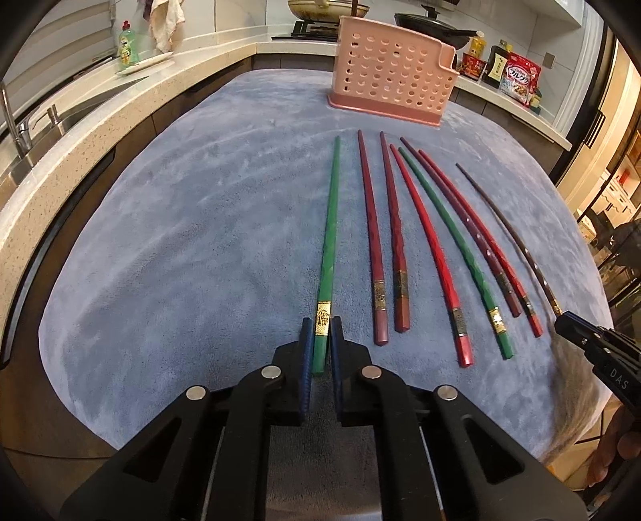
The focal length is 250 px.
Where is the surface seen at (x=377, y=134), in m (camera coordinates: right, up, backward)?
(0.070, 0.154, -0.269)

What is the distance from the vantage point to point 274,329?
131mm

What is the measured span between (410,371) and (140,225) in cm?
22.0

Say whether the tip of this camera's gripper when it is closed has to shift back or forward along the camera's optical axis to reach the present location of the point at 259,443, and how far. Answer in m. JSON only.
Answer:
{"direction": "back", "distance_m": 0.087}

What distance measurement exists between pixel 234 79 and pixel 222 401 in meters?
0.561

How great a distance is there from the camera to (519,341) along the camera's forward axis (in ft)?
0.453

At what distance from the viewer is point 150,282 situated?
0.135 meters

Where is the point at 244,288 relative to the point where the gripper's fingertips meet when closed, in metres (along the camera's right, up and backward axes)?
(-0.046, 0.018, -0.012)

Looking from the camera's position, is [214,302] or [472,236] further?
[472,236]

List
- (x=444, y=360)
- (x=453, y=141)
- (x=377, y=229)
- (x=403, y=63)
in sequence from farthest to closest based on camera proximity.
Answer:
(x=453, y=141), (x=403, y=63), (x=377, y=229), (x=444, y=360)

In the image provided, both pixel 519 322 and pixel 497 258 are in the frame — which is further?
pixel 497 258

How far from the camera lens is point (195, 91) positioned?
0.350 m

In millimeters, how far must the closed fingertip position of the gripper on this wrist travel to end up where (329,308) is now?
13

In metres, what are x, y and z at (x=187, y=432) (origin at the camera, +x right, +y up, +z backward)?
(-0.033, -0.043, -0.043)

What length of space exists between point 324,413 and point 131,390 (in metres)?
0.112

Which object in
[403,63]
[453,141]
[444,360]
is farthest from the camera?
[453,141]

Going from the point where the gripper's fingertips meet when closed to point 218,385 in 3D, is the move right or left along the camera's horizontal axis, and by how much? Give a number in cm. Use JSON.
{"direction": "left", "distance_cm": 5.3}

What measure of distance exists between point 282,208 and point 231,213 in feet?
0.128

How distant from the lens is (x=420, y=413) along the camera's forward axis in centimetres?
5.8

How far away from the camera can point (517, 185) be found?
0.269m

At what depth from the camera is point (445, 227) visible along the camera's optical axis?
7.52 inches

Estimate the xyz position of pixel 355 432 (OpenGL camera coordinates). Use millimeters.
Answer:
(18, -88, -103)

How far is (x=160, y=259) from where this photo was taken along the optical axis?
14.5 cm

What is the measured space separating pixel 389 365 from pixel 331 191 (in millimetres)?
139

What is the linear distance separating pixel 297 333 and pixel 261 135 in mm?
215

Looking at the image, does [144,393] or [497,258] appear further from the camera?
[497,258]

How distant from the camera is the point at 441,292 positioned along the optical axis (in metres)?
0.156
